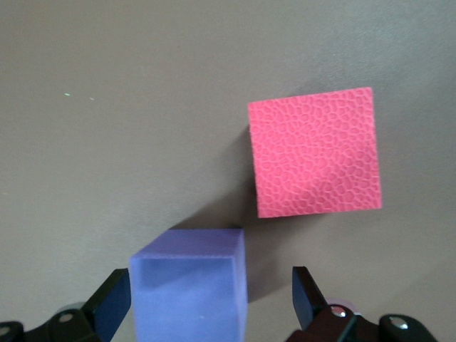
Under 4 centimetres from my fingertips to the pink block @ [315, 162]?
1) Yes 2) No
2
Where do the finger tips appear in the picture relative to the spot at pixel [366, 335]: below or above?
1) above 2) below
1
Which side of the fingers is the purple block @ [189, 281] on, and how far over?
0.011 metres left.
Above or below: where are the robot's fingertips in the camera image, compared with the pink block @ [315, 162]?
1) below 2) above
1
